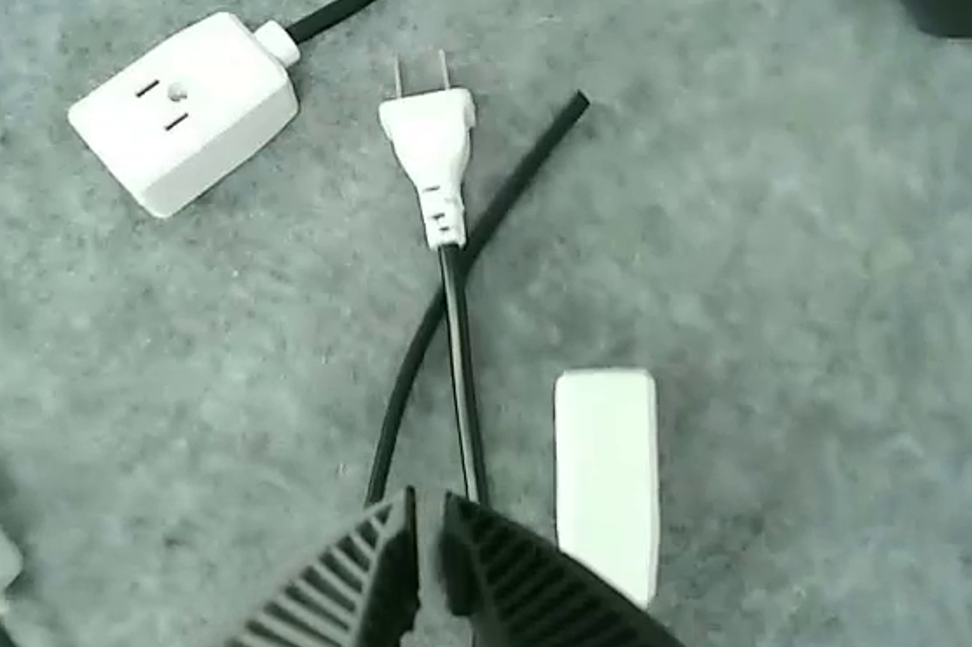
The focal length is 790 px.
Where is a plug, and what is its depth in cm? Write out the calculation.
Pixel: (187, 114)
Opposite edges: (108, 170), (290, 40)
Apparent size = sqrt((290 - 108)**2 + (170 - 40)**2) = 224 px
Actual size ~ 5.6 cm
Distance = focal length * actual size / apparent size = 790 * 5.6 / 224 = 19.8 cm
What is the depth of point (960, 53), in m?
0.204
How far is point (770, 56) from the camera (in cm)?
20.7
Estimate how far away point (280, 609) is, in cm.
9.7
